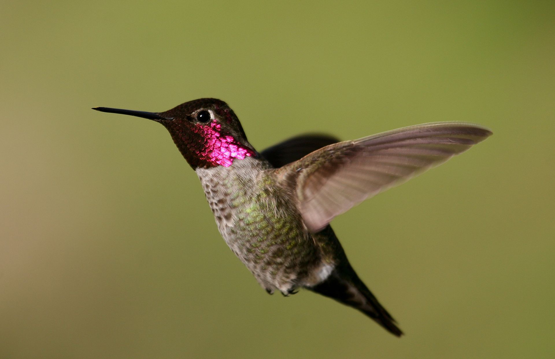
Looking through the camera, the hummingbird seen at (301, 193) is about 17.5 cm away.
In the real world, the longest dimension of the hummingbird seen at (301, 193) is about 9.1 cm.
